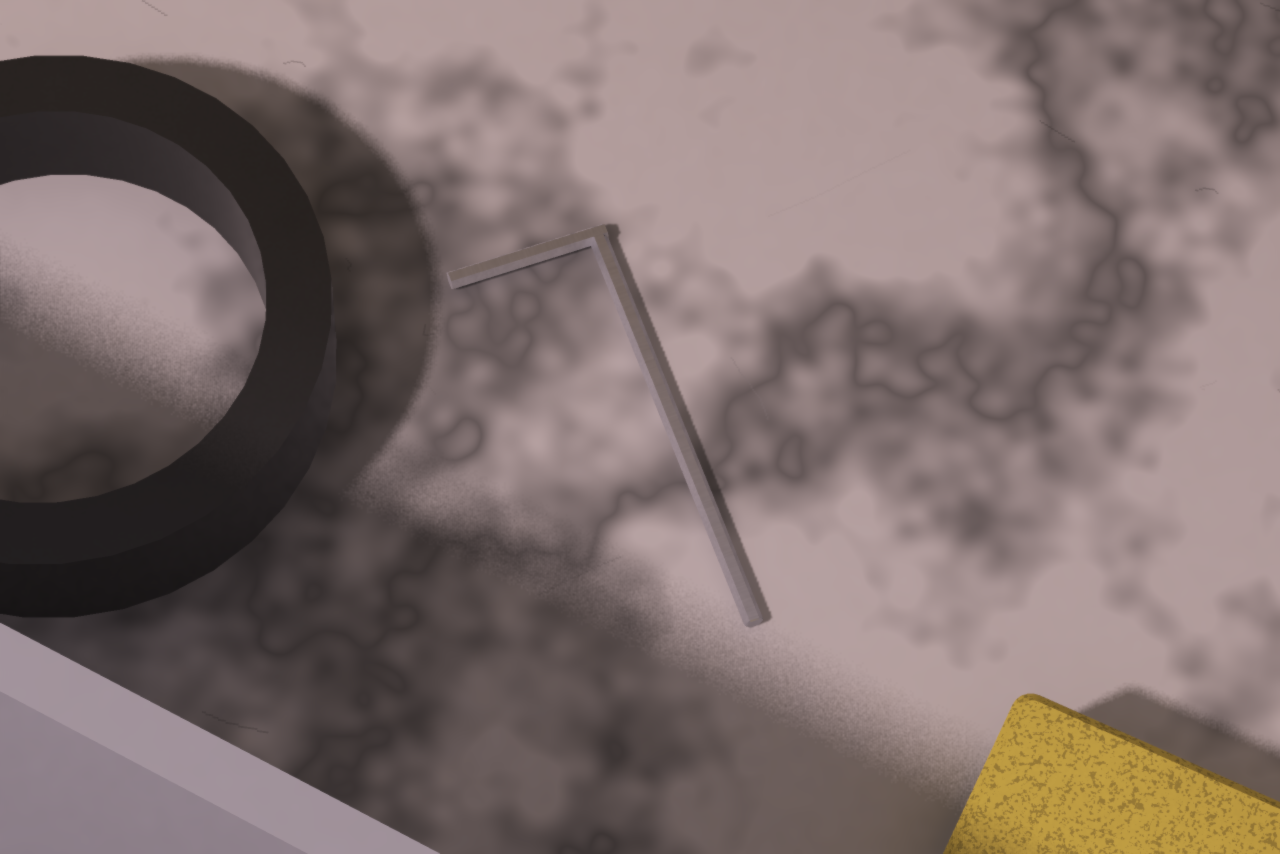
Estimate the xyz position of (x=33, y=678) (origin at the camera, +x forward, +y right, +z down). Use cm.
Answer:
(61.7, -8.7, 3.6)

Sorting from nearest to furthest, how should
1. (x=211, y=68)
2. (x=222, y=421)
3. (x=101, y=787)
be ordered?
(x=101, y=787) → (x=222, y=421) → (x=211, y=68)

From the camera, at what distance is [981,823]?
71.2 cm

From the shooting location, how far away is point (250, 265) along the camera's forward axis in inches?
30.51

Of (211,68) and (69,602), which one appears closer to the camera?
(69,602)

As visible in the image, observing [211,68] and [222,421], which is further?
[211,68]

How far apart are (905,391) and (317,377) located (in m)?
0.11

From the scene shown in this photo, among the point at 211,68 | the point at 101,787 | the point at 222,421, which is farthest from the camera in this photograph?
the point at 211,68

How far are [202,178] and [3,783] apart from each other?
0.487 feet

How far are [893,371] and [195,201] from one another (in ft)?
0.43

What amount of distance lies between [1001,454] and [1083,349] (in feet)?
0.09

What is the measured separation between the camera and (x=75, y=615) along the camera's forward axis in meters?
0.75

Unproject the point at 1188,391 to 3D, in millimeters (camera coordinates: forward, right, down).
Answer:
(775, 99, -6)

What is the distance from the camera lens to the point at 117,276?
2.553ft

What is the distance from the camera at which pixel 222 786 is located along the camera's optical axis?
611 mm

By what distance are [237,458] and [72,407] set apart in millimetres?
44

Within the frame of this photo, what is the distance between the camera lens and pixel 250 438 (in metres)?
0.74

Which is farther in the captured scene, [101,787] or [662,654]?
[662,654]

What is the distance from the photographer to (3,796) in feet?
2.18

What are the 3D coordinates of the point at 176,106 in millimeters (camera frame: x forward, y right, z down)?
(766, -82, -57)

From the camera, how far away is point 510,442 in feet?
2.52

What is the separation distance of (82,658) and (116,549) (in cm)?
2.7

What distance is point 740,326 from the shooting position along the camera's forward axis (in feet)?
2.55
